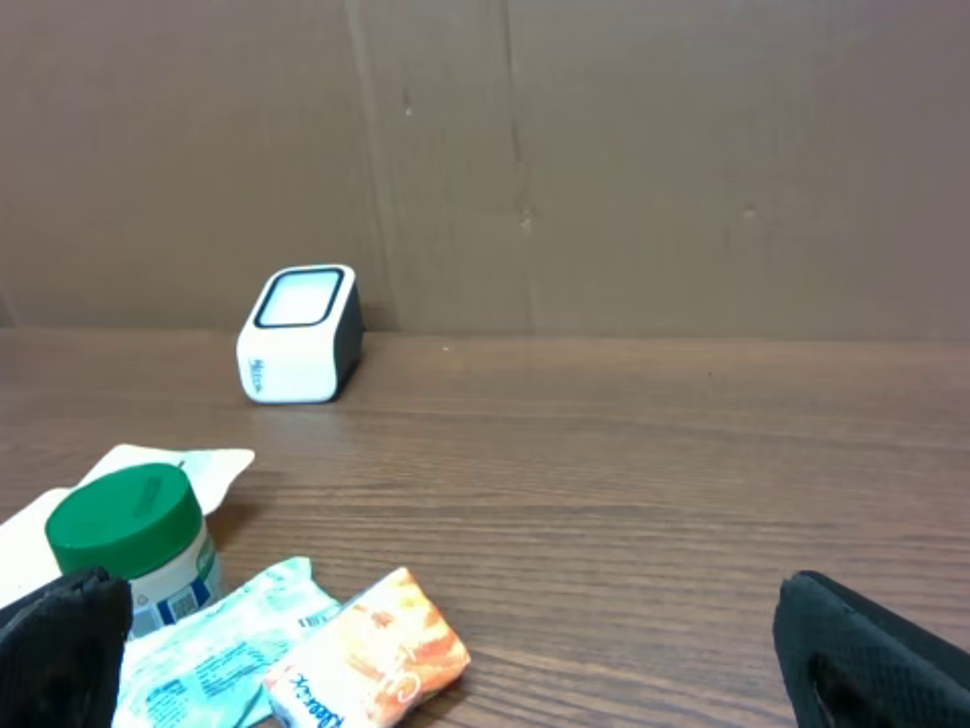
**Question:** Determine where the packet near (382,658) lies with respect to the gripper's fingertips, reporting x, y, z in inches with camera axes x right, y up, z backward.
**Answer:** (-1.3, -3.5, -7.0)

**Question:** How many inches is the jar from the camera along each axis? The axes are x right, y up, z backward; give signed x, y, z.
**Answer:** (-6.1, -2.9, -11.7)

